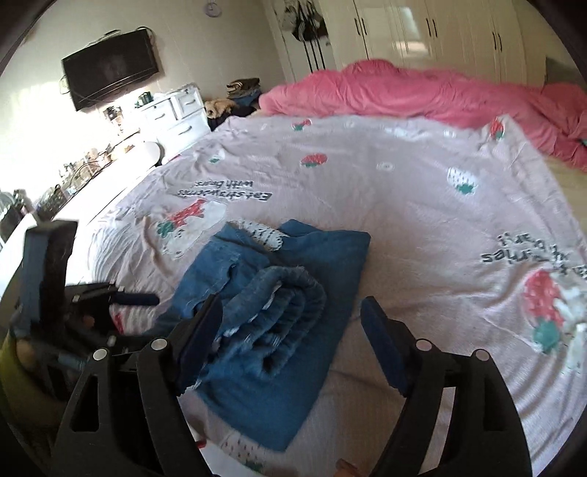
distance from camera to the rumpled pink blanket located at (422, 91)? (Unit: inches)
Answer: I'd estimate 21.3 in.
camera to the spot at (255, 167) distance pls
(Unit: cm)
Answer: It's roughly 48.0 cm from the lens.
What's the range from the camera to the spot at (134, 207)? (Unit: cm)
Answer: I'd say 51.6 cm.
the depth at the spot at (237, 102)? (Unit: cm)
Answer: I'd estimate 195.7 cm.
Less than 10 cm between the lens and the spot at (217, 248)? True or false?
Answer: False
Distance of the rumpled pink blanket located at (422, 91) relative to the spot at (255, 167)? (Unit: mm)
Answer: ~630 mm
